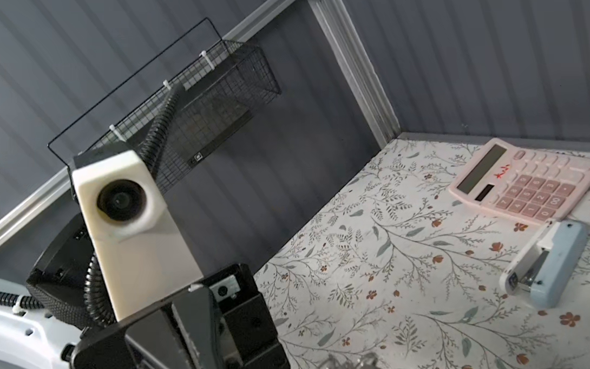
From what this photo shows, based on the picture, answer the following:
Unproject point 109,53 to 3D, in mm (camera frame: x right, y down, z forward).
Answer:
(-333, -214, 658)

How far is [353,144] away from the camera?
92.1cm

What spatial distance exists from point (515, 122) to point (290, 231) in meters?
0.488

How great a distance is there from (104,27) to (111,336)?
633 millimetres

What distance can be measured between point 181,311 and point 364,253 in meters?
0.489

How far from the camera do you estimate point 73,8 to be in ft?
2.063

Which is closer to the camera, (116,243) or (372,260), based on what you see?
(116,243)

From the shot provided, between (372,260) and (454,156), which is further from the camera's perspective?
(454,156)

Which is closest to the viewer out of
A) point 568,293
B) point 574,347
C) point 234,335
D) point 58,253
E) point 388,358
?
point 234,335

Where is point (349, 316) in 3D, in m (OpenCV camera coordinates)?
(0.079, 0.186, 0.534)

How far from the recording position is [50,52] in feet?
2.037

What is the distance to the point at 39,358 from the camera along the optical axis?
11.01 inches

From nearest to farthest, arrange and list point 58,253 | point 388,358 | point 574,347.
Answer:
point 58,253 → point 574,347 → point 388,358

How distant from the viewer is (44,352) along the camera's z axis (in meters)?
0.277

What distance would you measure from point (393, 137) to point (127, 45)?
24.18 inches

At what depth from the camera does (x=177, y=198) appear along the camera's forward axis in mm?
747

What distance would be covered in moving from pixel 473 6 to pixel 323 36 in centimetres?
33.5

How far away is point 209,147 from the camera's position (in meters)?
0.609

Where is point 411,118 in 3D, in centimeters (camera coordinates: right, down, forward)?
(26.3, -13.5, 87.2)

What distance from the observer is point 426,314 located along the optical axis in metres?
0.465

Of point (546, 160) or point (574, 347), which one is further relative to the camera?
point (546, 160)

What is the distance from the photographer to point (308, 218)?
2.919ft

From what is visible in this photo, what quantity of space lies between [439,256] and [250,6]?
1.862 ft
